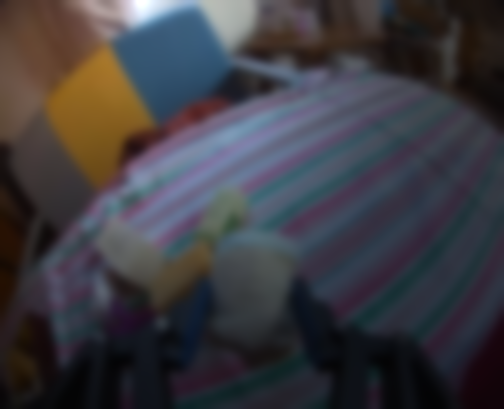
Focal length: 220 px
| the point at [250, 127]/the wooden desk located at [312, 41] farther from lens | wooden desk located at [312, 41] |
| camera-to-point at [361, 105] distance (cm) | 33 |
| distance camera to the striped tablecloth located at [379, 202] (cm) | 21 |
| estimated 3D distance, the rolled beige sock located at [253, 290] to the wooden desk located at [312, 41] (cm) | 88 |
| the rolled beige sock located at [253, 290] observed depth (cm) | 11 |
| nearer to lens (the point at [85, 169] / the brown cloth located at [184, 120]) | brown cloth located at [184, 120] |
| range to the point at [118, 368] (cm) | 6 |
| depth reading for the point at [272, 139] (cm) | 33 |
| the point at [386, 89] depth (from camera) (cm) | 35 |
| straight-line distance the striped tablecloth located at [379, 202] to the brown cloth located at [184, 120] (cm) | 48 |
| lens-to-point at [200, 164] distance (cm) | 35 |
